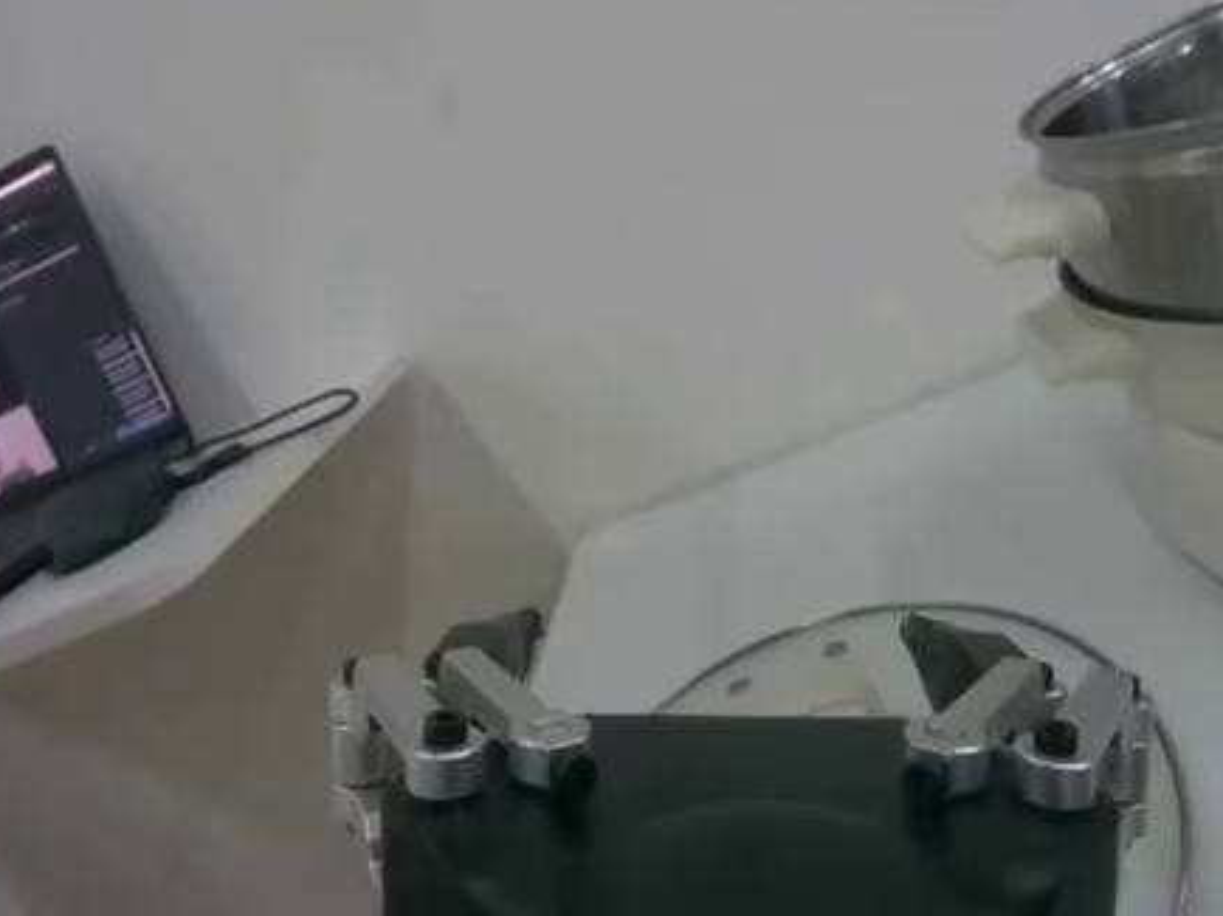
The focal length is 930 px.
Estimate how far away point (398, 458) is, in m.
0.802
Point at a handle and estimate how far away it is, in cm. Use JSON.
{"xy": [1044, 224], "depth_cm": 37.9}
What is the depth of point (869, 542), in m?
0.597
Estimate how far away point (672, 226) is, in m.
0.720
